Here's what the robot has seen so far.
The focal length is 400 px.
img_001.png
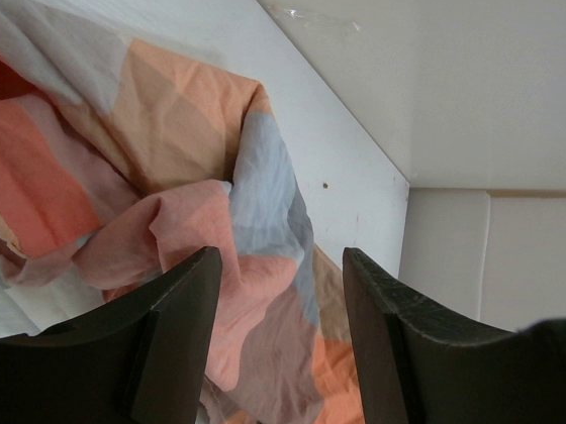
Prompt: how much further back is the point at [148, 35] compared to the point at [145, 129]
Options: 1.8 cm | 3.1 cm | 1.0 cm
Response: 3.1 cm

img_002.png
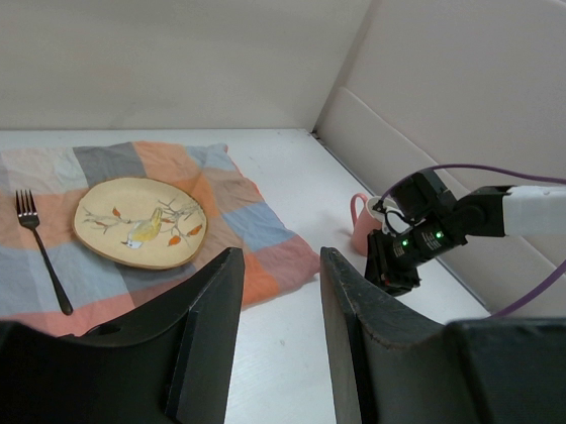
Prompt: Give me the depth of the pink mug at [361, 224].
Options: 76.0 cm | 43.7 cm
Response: 76.0 cm

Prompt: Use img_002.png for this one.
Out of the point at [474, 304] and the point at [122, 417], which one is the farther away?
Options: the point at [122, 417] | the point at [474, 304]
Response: the point at [474, 304]

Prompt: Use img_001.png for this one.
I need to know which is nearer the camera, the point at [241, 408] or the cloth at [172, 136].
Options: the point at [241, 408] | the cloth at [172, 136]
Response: the cloth at [172, 136]

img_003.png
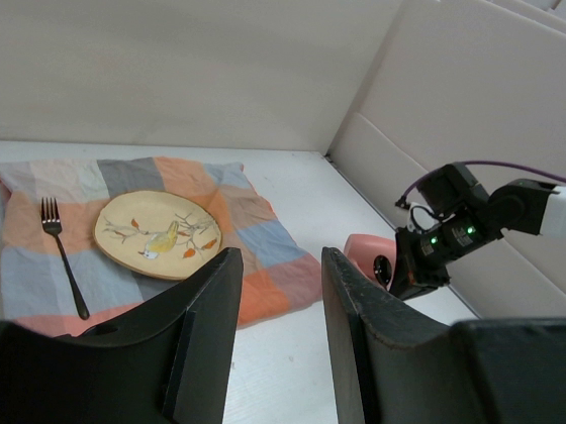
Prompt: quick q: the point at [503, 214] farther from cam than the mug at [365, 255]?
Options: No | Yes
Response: No

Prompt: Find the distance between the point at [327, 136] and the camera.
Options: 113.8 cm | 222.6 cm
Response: 113.8 cm

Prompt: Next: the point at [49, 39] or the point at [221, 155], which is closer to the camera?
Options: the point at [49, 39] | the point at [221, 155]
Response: the point at [49, 39]

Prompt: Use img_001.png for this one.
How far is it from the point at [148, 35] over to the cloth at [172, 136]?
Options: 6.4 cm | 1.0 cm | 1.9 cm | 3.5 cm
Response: 6.4 cm

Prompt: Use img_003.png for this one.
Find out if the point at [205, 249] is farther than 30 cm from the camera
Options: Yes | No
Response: Yes

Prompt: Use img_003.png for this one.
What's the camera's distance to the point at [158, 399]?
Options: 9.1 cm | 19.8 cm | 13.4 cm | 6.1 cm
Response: 6.1 cm

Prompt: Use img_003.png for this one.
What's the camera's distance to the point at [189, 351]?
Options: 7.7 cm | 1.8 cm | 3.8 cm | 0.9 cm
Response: 7.7 cm

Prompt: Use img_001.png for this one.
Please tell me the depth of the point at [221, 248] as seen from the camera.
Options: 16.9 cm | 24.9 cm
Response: 16.9 cm

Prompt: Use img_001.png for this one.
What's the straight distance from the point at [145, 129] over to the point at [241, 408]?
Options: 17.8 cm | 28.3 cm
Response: 17.8 cm

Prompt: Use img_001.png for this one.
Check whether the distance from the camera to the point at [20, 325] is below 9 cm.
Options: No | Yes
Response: No

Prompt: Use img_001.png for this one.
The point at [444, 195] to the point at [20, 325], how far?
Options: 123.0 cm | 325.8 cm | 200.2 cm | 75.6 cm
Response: 75.6 cm

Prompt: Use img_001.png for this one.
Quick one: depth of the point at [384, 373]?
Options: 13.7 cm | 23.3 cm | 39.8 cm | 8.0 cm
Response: 8.0 cm

